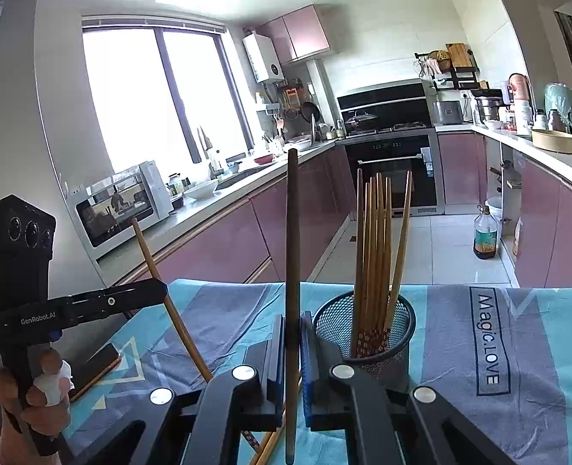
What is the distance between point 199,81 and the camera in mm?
1800

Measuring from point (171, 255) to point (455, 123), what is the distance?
7.265ft

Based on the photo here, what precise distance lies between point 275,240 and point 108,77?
1431mm

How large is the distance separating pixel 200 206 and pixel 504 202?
1662 millimetres

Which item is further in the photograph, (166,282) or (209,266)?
(209,266)

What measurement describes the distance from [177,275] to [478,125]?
213.8 centimetres

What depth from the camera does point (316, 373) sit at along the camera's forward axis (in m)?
0.073

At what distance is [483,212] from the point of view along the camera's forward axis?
129.1 cm

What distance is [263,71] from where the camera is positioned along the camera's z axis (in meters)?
2.110

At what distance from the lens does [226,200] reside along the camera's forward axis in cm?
103.1

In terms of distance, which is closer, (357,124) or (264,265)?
(264,265)

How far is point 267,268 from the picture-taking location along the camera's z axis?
48.88 inches

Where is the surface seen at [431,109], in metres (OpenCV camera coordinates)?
(1.351, -1.193, 2.025)

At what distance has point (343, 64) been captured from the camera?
2.286m

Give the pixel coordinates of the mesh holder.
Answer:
[394,370]

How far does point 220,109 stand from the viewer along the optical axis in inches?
79.92

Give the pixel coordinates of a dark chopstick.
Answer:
[292, 261]

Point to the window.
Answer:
(159, 101)

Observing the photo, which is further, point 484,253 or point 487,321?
point 484,253

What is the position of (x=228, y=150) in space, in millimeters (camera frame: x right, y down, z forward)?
(-483, -695, 2118)
